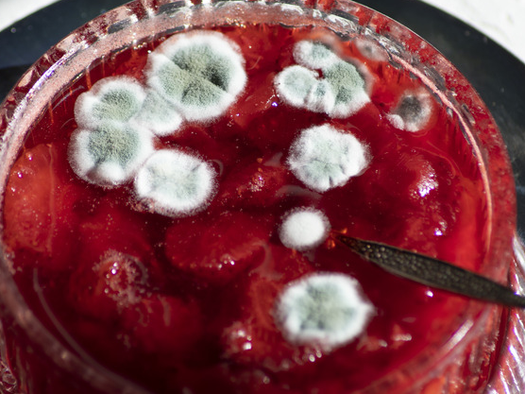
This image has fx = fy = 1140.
(1) How far does the camera sit from the mold spot @ (x=323, y=310)? Answer in a sentence.
Solution: Seen from the camera, the mold spot @ (x=323, y=310) lies at a depth of 20.3 centimeters.
(2) How far is the mold spot @ (x=323, y=310) away from the white fuzzy mold @ (x=197, y=74)? Answer in a sentence.
Solution: The real-world distance between the mold spot @ (x=323, y=310) and the white fuzzy mold @ (x=197, y=74) is approximately 6.2 centimeters.
(3) Estimate how far from the lens the white fuzzy mold @ (x=197, y=74) is. Answer in a sentence.
Solution: The depth of the white fuzzy mold @ (x=197, y=74) is 23.6 centimeters.
(4) So how far away from us is the spot at (x=245, y=86) in this picture? Answer in a sentence.
Solution: The depth of the spot at (x=245, y=86) is 23.4 centimeters.
